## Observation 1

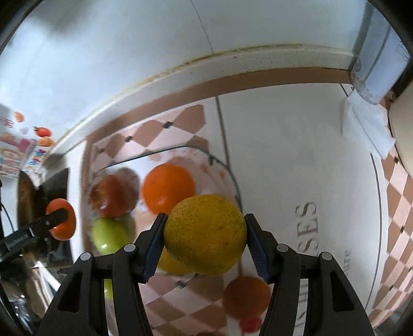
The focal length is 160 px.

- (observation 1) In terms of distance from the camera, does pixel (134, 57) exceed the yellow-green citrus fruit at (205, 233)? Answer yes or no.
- yes
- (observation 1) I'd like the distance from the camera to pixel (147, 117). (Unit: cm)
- It's roughly 25.9 cm from the lens.
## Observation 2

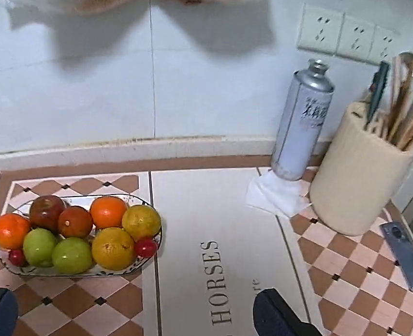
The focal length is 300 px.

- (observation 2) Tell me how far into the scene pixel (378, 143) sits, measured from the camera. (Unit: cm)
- 41.1 cm from the camera.
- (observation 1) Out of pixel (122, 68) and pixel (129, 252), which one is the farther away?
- The more distant is pixel (122, 68).
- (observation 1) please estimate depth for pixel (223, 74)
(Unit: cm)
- 22.1 cm from the camera.
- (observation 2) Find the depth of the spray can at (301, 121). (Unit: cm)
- The spray can at (301, 121) sits about 53.5 cm away.
